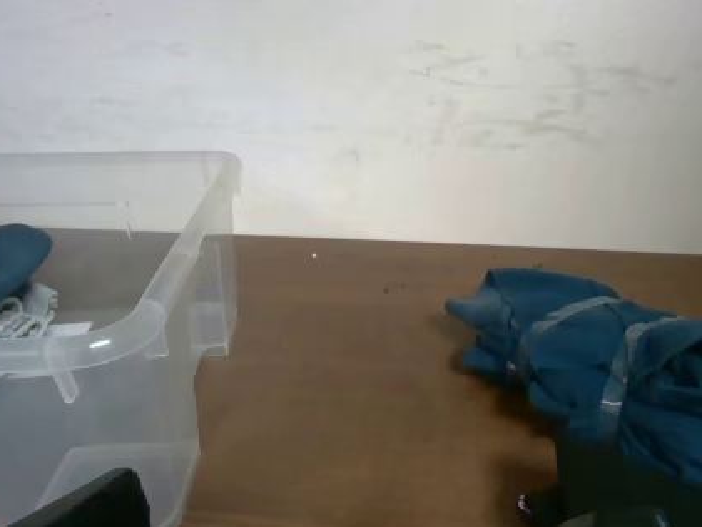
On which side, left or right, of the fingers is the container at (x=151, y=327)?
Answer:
left
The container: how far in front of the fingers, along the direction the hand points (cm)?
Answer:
11.9 centimeters
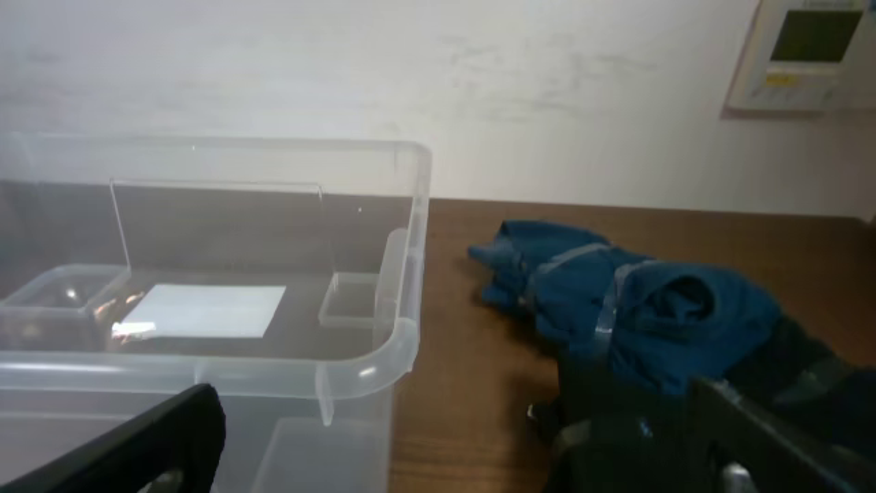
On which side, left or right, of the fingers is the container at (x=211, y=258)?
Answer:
left
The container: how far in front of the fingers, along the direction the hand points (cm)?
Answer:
31.8 centimeters
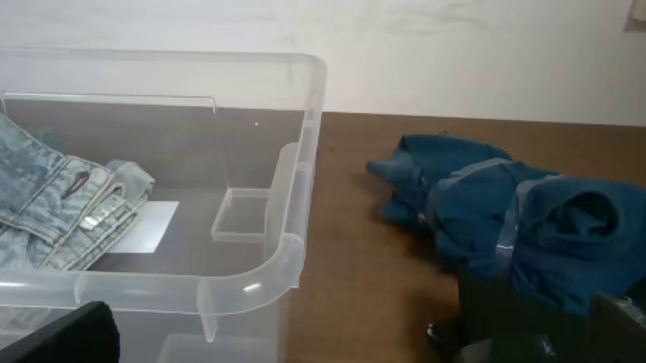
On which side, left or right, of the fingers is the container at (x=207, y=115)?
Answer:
left
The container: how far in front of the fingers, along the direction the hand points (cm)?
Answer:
31.2 centimeters
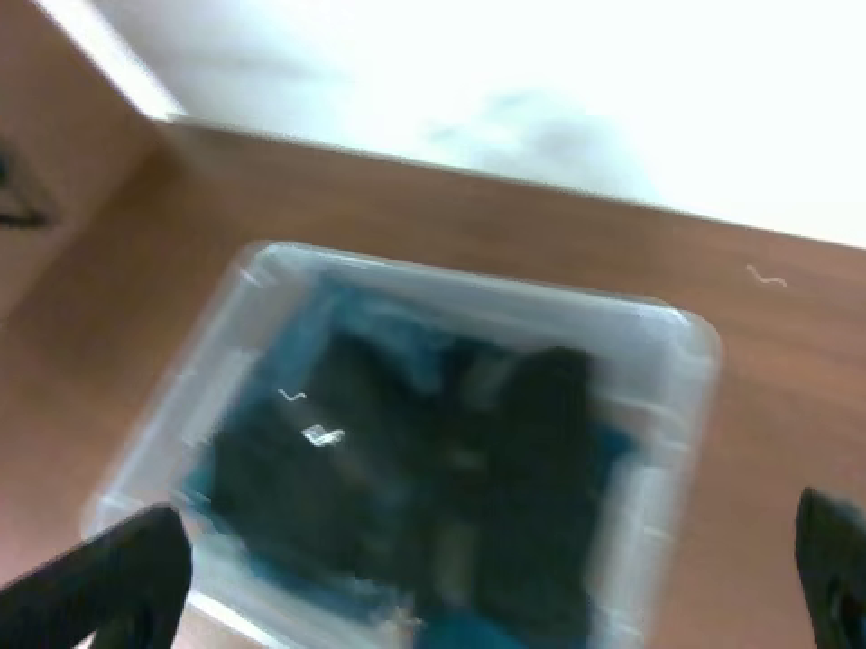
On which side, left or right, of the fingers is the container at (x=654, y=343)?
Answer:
right
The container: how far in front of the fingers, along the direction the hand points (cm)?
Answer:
28.2 centimeters
